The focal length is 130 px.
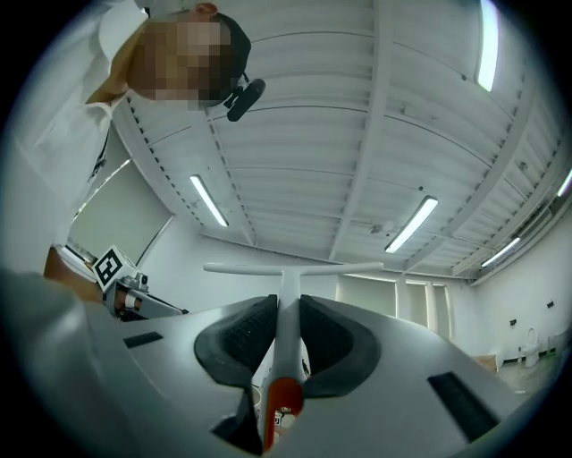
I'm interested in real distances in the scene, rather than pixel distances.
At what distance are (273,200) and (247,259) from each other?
74.14 inches

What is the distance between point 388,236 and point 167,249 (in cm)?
522.8

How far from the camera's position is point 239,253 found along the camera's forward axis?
3535mm

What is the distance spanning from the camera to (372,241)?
8.068 ft

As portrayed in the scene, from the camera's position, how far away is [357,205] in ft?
6.29

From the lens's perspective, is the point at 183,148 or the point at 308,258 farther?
the point at 308,258

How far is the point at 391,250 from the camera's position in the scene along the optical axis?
6.341 feet

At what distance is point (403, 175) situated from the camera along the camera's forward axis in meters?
1.32

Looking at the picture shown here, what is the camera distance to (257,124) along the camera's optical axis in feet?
4.40

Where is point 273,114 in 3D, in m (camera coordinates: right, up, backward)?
(-0.174, 1.256, -1.218)

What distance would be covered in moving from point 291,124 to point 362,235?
2.20m

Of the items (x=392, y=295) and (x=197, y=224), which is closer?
(x=392, y=295)

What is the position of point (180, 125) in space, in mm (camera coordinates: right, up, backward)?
(-1655, 1589, -1428)

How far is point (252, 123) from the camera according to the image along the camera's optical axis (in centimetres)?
133.8

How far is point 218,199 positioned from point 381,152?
2.95 metres

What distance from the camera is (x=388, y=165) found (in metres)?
1.30

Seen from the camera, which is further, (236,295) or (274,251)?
(274,251)
